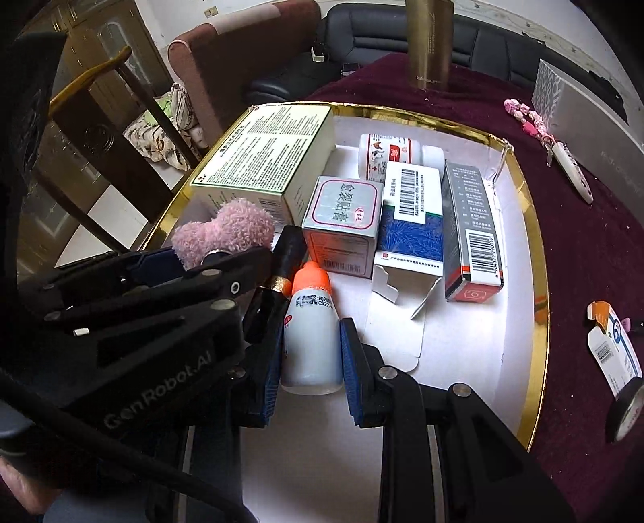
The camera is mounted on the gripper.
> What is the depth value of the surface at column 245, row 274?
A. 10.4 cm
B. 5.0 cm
A.
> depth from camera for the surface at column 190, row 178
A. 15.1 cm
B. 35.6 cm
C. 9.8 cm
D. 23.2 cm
A.
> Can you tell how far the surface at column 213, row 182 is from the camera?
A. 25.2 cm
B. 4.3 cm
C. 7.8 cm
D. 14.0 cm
D.
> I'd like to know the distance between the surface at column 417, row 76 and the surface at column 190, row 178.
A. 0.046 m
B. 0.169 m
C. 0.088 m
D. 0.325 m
D.
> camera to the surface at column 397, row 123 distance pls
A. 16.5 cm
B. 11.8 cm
A.
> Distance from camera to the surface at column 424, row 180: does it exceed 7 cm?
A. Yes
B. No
A.
